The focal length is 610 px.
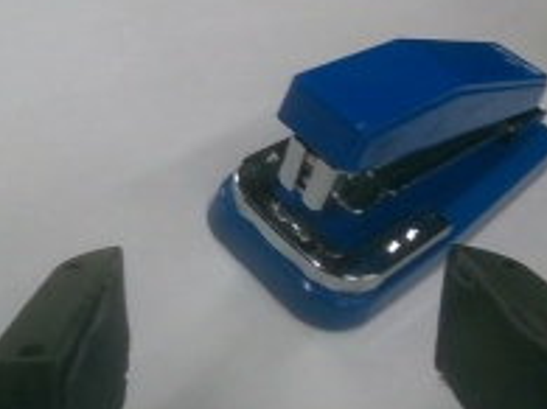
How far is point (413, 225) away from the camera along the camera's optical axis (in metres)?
0.175

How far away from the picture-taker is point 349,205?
16.1cm

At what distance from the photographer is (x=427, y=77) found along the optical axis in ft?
0.531

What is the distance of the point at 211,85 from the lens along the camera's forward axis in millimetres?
226

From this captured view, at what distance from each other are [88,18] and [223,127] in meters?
0.077

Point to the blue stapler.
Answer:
(394, 177)

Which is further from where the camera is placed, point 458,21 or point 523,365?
point 458,21

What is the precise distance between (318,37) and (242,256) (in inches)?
5.13

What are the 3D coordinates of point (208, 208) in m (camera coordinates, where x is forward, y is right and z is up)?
(0.180, -0.019, -0.001)

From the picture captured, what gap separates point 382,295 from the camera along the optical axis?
16.6 centimetres

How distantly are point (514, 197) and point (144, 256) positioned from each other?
5.20 inches

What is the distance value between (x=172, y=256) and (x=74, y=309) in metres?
0.090

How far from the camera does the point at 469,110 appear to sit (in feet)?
0.576

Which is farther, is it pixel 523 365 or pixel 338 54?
pixel 338 54

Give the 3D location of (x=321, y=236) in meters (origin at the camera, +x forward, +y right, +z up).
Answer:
(0.163, 0.012, -0.009)

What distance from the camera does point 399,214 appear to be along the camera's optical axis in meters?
0.177

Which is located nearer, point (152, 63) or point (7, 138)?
point (7, 138)

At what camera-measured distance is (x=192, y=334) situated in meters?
0.152
